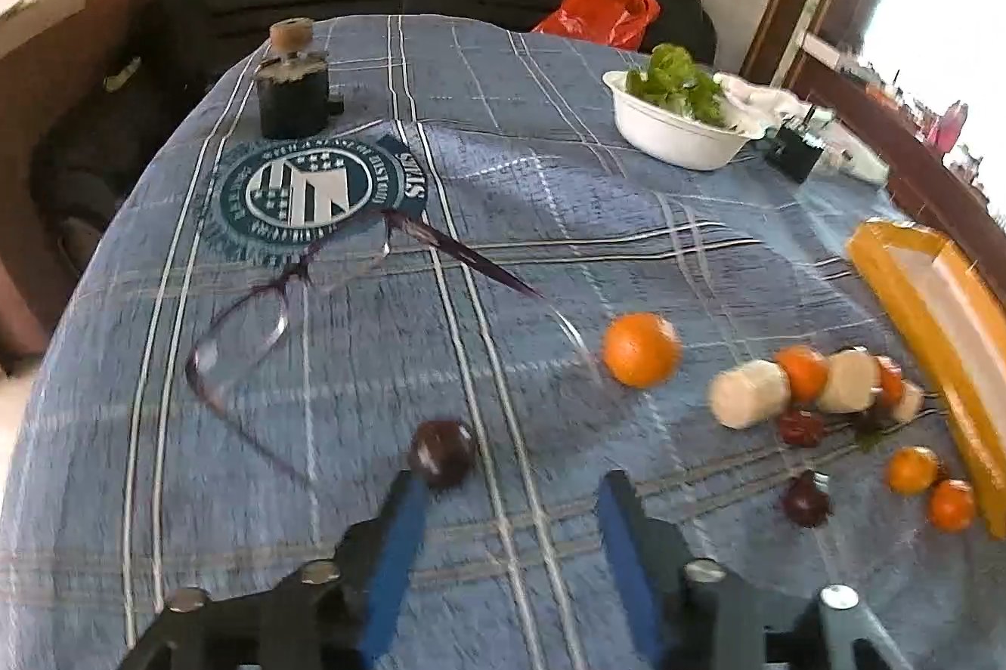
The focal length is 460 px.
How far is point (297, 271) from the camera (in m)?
0.227
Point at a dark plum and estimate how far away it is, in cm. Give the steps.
Pixel: (444, 455)
Endpoints: (416, 430), (469, 472)
Apparent span = sqrt((469 - 416)^2 + (472 - 430)^2) = 68 px
True span: about 2.6 cm
Depth = focal length * true span / apparent span = 460 * 2.6 / 68 = 17.6 cm
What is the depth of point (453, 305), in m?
0.234
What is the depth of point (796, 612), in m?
0.062
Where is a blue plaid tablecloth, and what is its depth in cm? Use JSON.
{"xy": [451, 639], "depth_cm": 14.3}
